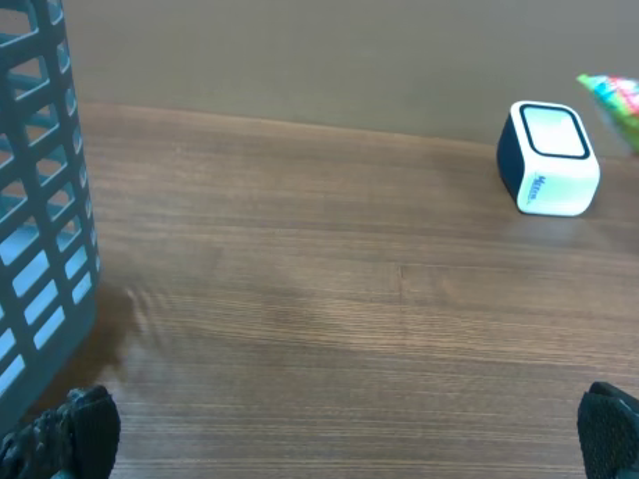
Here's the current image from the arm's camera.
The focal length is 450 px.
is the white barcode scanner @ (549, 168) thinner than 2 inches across no
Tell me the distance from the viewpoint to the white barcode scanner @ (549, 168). around 18.9 inches
